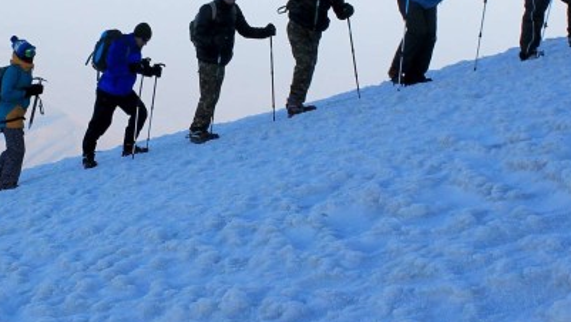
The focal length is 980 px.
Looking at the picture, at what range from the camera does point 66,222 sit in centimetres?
930

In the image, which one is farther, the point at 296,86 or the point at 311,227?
the point at 296,86

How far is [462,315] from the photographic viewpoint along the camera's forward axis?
5.06 meters

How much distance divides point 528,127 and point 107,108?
6.18 metres

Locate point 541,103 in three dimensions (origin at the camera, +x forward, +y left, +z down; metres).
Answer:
(9.34, -2.32, -0.54)

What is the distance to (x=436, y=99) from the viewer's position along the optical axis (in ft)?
37.2

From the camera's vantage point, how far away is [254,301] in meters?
5.85

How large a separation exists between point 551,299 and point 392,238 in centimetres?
159

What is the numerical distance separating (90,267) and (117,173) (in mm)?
4757

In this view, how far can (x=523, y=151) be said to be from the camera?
25.2 ft

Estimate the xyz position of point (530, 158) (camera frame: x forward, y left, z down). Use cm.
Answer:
(743, -176, -2)

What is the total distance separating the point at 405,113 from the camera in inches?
430

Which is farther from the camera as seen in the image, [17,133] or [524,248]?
[17,133]

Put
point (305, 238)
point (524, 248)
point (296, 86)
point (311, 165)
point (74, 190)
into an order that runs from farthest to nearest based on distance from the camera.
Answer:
point (296, 86) > point (74, 190) > point (311, 165) > point (305, 238) > point (524, 248)

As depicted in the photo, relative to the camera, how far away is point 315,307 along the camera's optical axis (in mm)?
5572

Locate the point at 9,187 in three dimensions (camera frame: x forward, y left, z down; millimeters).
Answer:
(13247, 3822, 379)

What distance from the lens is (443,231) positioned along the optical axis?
6.40m

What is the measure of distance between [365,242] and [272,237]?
754mm

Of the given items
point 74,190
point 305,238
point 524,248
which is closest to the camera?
point 524,248

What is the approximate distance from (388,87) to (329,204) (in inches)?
281

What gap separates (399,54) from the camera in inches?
549

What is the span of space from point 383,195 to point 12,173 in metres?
7.45

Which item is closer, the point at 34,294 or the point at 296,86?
the point at 34,294
